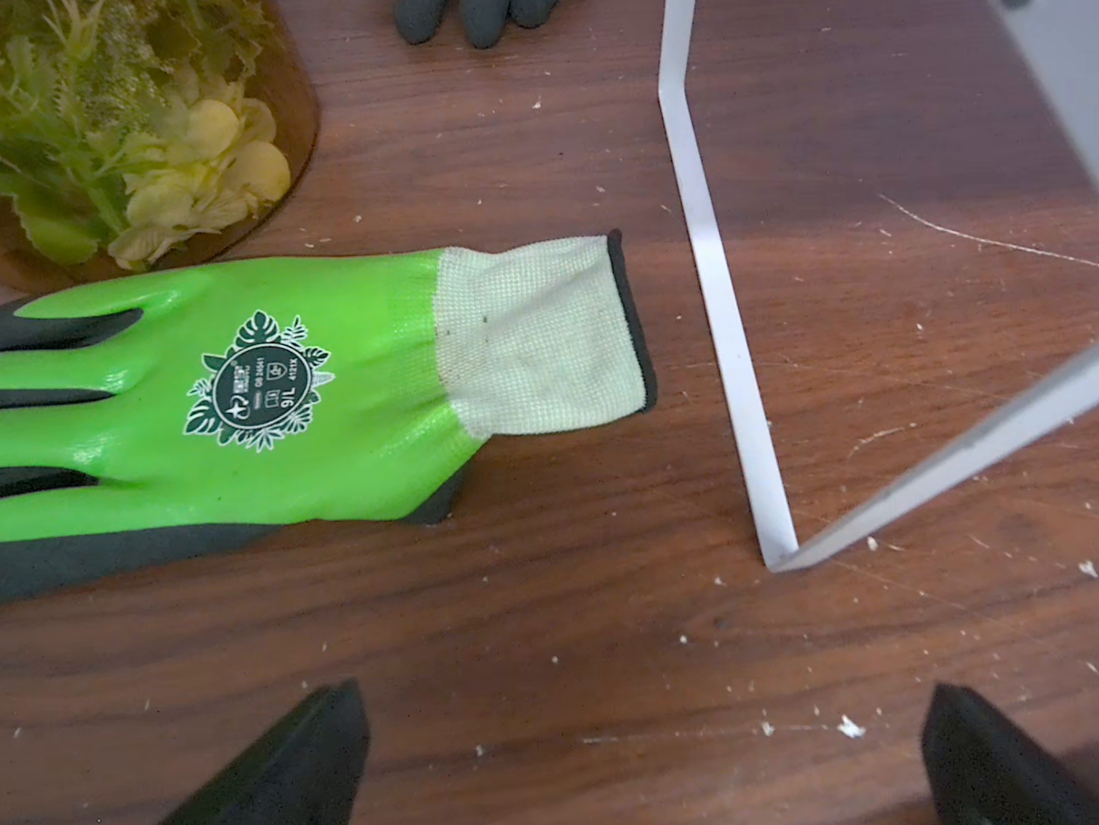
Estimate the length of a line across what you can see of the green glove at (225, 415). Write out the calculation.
Actual size ≈ 9.2 cm
Edge pixels: (197, 268), (249, 540)
Size in pixels = √((249 − 197)² + (540 − 268)²) = 277 px
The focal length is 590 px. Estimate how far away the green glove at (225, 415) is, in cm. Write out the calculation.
Distance from the camera = focal length × actual size ÷ size in pixels = 590 × 9.2 ÷ 277 = 19.6 cm
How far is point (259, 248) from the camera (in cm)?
22.7
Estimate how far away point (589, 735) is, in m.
0.17
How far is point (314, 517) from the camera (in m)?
0.18
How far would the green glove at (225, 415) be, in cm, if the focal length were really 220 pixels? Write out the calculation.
Distance from the camera = focal length × actual size ÷ size in pixels = 220 × 9.2 ÷ 277 = 7.3 cm
